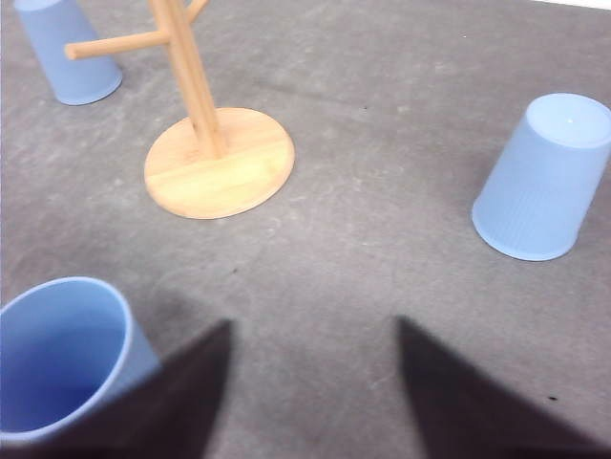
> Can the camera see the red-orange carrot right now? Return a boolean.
False
> Report the point-to-point distance between the point at 404,341 and the cup seen at 61,354. (in meters)
0.239 meters
> what is distance of the point at 203,368 to the camera
(in meters)
0.096 meters
> I need to know which of the point at 160,436 and the point at 570,407 is farther from the camera.
The point at 570,407
